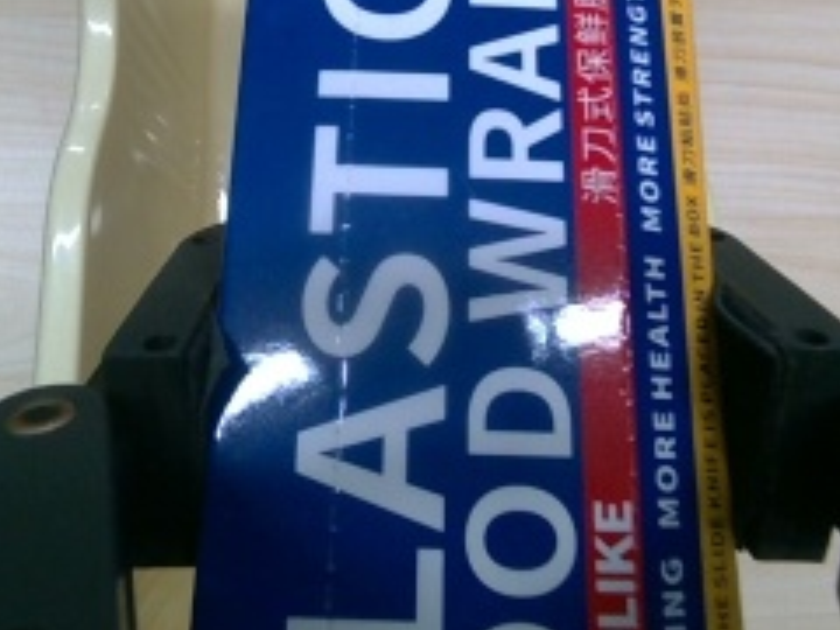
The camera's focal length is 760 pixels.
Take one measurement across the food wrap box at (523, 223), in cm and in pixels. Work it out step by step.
Real size ≈ 5.4 cm
Edge pixels: (229, 223), (705, 223)
Apparent size = 705 - 229 = 476 px
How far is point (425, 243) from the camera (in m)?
0.085
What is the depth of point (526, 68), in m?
0.091
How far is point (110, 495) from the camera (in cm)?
5.9
